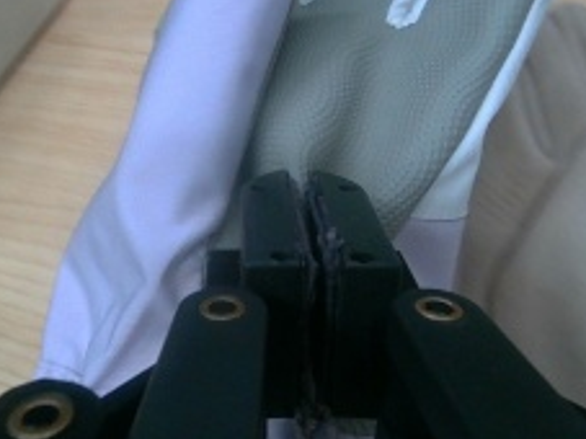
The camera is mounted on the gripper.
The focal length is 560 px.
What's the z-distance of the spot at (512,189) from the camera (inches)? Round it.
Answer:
7
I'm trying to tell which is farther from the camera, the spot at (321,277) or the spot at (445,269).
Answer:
spot at (445,269)
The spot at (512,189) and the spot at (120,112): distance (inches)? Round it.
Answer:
6
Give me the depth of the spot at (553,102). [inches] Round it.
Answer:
7
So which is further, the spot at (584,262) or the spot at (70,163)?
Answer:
spot at (70,163)
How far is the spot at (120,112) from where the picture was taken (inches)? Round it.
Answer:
10
